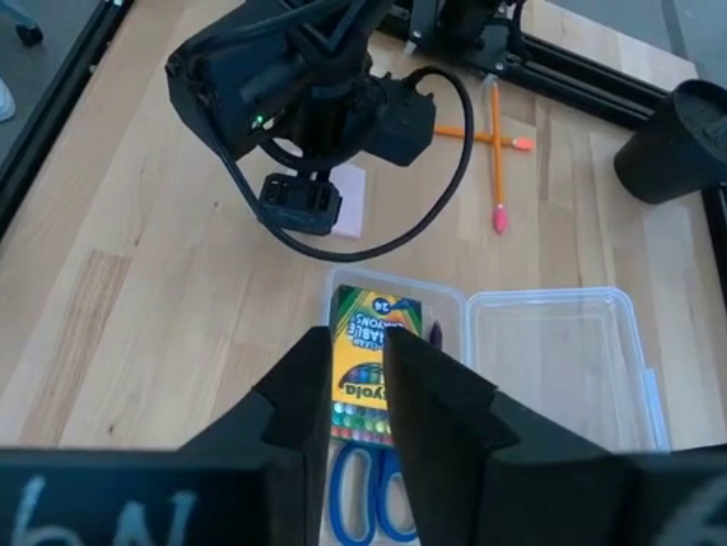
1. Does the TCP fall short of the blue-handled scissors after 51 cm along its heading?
No
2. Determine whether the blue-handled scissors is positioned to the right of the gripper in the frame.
Yes
